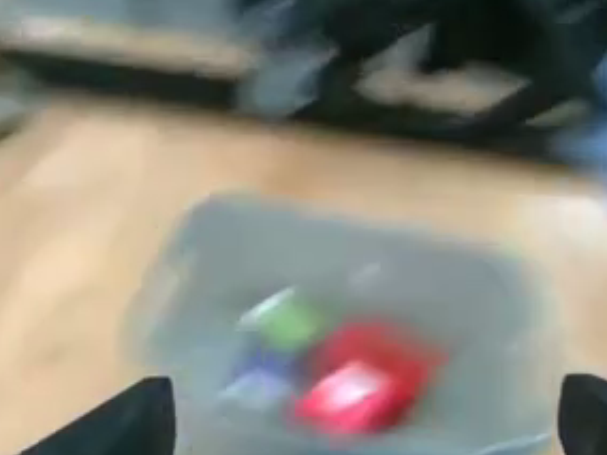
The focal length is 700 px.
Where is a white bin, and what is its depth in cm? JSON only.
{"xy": [255, 248], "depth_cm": 39.0}
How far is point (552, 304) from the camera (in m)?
0.493
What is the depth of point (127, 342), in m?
0.403
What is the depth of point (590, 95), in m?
0.251
